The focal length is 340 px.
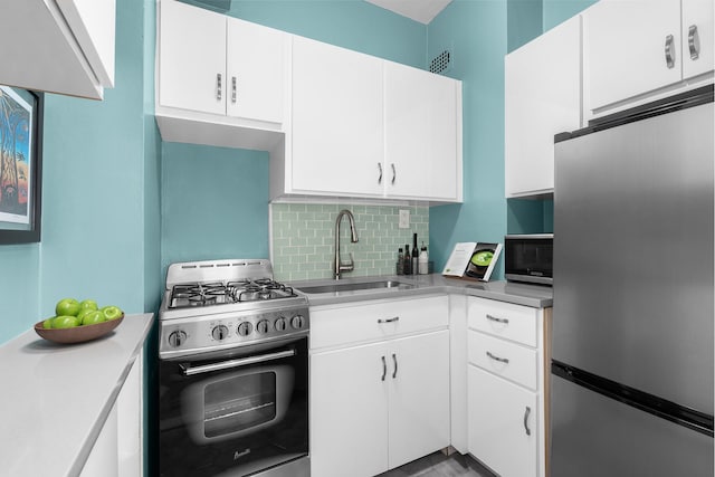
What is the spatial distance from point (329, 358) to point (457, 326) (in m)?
0.76

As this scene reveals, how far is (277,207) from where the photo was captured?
2215 millimetres

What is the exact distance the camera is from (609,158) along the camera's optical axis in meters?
1.18

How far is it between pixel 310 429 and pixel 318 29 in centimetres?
248

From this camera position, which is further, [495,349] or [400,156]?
[400,156]

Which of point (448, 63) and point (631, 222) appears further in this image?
point (448, 63)

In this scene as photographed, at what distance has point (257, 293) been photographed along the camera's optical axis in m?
1.62

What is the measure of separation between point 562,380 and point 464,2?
8.21 feet

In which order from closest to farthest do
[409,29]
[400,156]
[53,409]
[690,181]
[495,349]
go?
[53,409]
[690,181]
[495,349]
[400,156]
[409,29]

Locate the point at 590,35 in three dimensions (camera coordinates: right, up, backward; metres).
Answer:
(1.12, 0.98, -1.64)

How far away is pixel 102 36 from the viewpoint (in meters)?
0.64

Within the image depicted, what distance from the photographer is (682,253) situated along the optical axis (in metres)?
0.99

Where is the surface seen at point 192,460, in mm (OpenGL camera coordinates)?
(-617, -833, -1281)

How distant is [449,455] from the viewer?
1.97 meters

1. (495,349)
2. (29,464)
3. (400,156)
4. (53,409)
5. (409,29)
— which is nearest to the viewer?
(29,464)

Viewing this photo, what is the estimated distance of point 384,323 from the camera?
1.76 metres

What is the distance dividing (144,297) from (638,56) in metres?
2.24

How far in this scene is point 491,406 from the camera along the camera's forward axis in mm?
1724

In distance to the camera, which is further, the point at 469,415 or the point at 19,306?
the point at 469,415

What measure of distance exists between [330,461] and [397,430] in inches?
15.0

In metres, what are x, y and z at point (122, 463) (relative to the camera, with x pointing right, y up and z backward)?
(-0.63, -0.60, -0.92)

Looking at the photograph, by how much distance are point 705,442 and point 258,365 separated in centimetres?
143

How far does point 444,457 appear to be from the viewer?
1.95m
